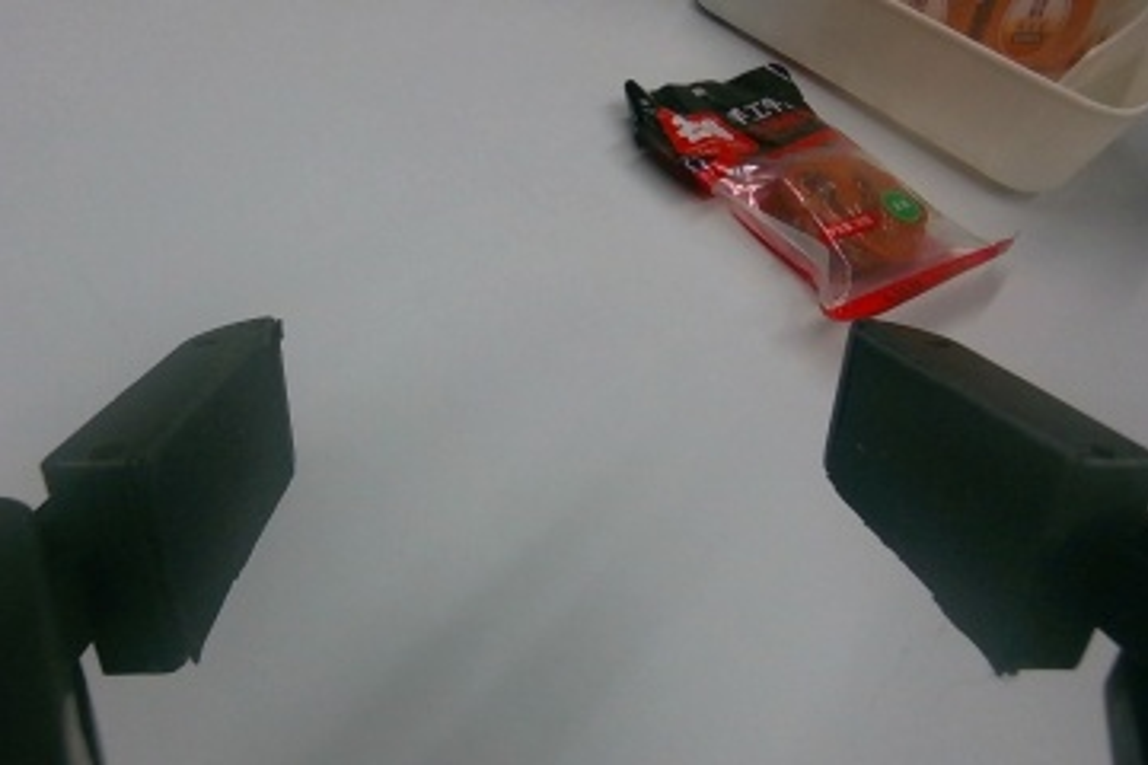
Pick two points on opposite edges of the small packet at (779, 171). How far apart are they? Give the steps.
Real span ≈ 14.5 cm
Edges: (668, 87), (929, 286)
Span in the image = √((929 - 668)² + (286 - 87)²) = 328 px
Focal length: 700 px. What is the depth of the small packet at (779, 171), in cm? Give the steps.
Distance from the camera = focal length · real span / span in the image = 700 · 14.5 / 328 = 30.9 cm
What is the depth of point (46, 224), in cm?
22.7
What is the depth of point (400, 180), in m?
0.267
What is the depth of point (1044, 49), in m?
0.351
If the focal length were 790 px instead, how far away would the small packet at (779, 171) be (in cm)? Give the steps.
Distance from the camera = focal length · real span / span in the image = 790 · 14.5 / 328 = 34.9 cm
